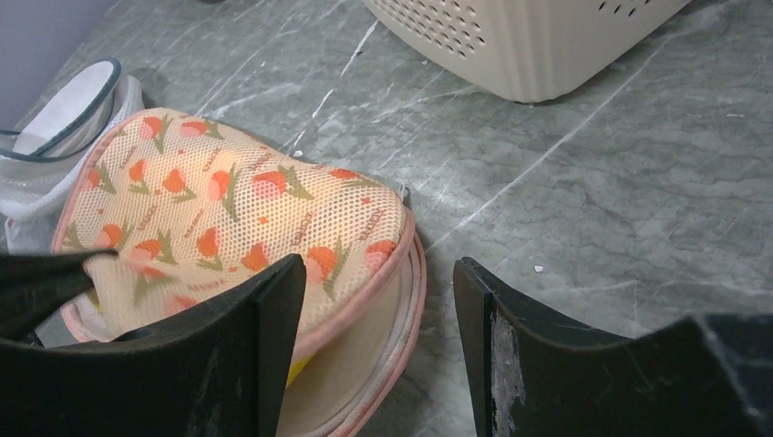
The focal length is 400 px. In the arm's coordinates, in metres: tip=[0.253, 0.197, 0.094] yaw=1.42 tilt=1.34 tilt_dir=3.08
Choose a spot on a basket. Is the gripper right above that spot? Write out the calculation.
Basket: at (527, 47)
Where the gripper would land: (443, 313)
Gap right in the image ≈ 0.068 m
Gap up in the image ≈ 0.116 m
Image right, in the arm's axes = (cos(yaw), sin(yaw)) = (cos(1.42), sin(1.42)) = (0.150, 0.989)
Image up, in the arm's axes = (-sin(yaw), cos(yaw)) = (-0.989, 0.150)
Move = gap right × image right + gap up × image up = 0.068 × (0.150, 0.989) + 0.116 × (-0.989, 0.150) = (-0.105, 0.085) m
Target = tip + move = (0.253, 0.197) + (-0.105, 0.085) = (0.148, 0.282) m
Length of the move = √((-0.105)² + 0.085²) = 0.135 m
Lined up (within 0.02 m)? 0.135 ≥ 0.02, so no
